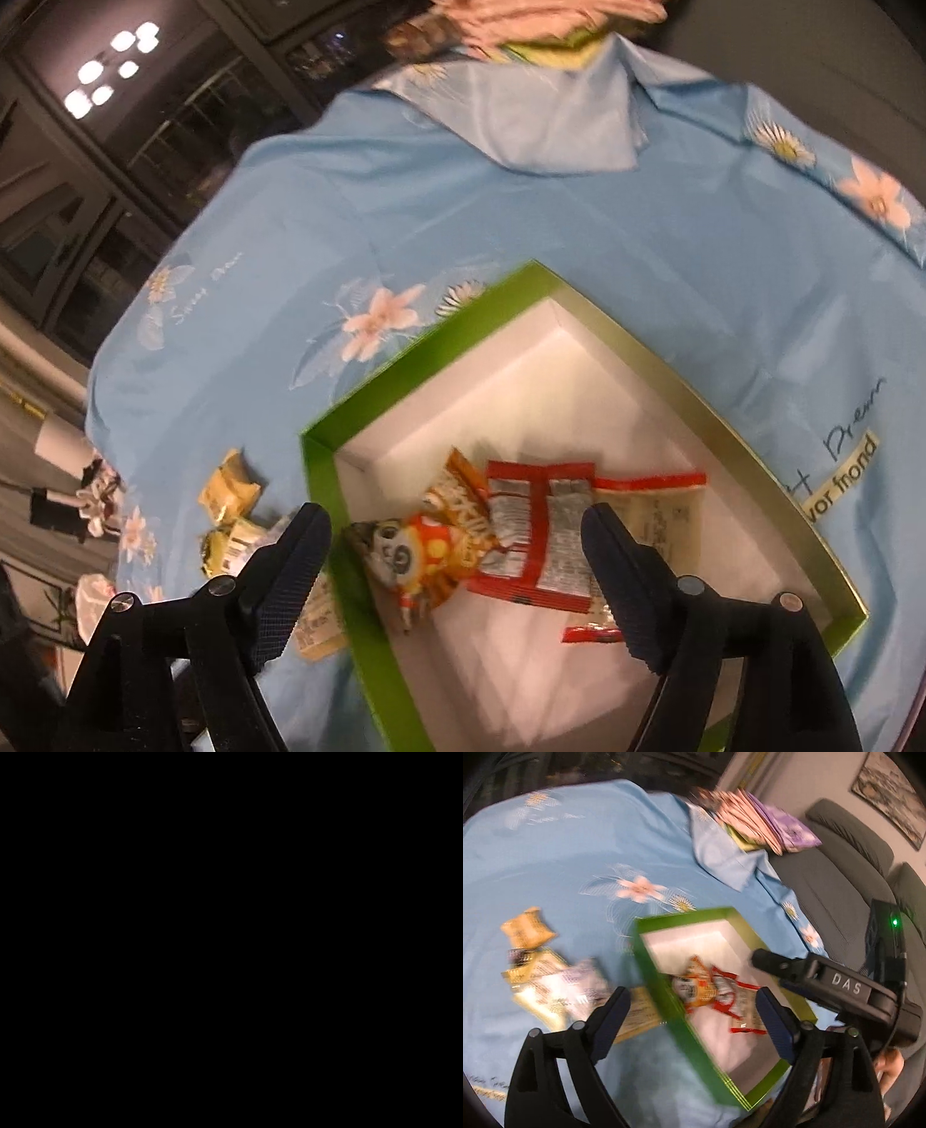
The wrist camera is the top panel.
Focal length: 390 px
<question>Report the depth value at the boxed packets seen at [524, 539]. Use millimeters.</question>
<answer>176 millimeters.</answer>
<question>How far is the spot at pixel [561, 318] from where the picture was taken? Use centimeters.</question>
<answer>27.2 centimeters.</answer>
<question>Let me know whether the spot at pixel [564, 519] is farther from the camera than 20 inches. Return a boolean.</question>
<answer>False</answer>
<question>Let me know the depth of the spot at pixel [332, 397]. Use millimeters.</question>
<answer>369 millimeters.</answer>
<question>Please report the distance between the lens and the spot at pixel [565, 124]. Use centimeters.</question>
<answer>37.0 centimeters.</answer>
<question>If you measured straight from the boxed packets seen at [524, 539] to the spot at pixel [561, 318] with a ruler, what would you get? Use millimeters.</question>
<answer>160 millimeters.</answer>
